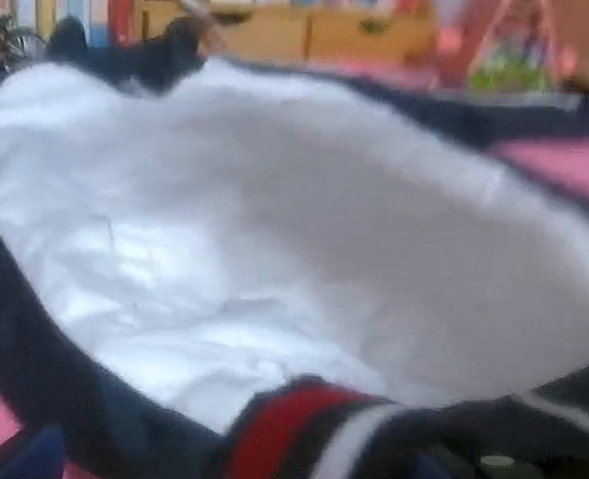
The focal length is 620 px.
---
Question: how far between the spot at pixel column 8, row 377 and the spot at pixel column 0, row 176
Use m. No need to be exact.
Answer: 0.18 m.

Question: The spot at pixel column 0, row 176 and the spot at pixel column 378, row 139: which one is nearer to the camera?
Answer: The spot at pixel column 0, row 176.

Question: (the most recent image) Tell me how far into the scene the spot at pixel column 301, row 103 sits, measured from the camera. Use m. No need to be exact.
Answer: 0.58 m.

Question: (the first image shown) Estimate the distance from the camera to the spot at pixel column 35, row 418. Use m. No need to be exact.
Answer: 0.19 m.

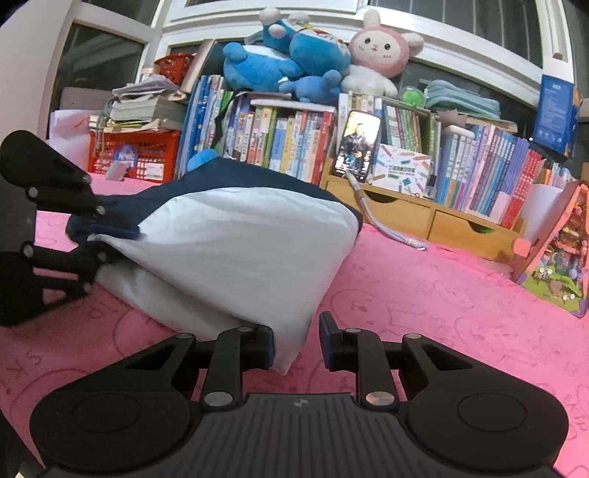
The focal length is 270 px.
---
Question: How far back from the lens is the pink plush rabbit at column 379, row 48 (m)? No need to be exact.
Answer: 0.52 m.

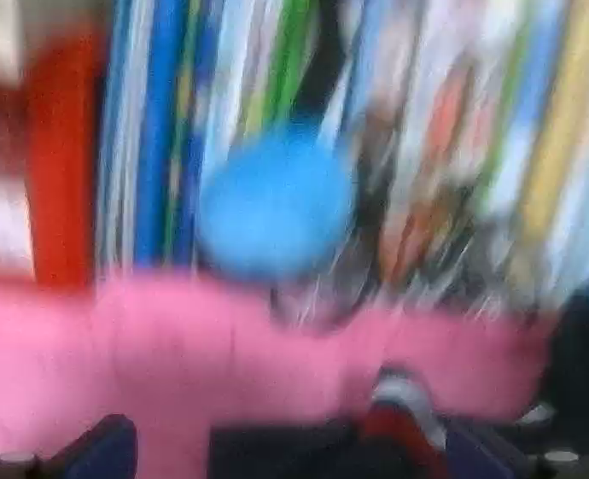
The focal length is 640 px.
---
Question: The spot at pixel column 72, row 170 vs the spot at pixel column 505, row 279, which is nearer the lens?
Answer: The spot at pixel column 72, row 170.

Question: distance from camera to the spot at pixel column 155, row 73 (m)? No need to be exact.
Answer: 0.29 m.

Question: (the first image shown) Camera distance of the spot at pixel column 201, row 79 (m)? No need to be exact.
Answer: 0.60 m.

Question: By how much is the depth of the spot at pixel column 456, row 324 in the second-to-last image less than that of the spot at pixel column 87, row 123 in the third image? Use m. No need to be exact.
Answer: 0.04 m.

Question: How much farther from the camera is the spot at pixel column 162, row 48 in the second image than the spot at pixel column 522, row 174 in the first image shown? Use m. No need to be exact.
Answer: 0.22 m.

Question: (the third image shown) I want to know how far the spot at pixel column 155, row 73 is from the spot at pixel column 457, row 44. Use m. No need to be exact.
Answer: 0.16 m.

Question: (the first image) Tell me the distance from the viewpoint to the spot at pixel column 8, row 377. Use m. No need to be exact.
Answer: 0.20 m.

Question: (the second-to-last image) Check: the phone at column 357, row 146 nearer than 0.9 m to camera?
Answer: Yes.

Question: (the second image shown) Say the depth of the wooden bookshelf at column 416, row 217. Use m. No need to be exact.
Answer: 0.54 m.

